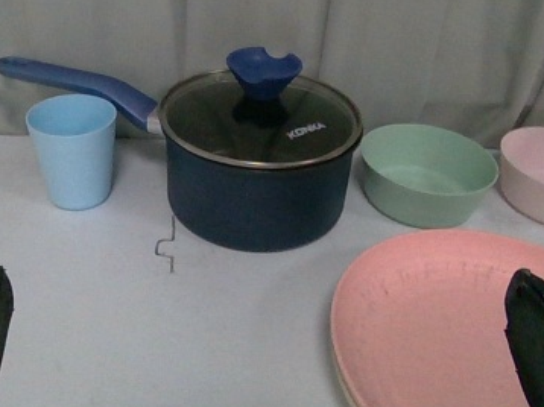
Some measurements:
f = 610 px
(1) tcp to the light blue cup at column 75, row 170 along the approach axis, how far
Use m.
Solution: 0.358 metres
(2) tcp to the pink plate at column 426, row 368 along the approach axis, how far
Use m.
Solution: 0.189 metres
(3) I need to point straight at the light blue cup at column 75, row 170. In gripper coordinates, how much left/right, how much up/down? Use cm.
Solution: 10.7 centimetres left; 20.7 centimetres down
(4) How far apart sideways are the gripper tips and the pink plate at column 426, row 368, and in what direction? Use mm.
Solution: 144 millimetres right
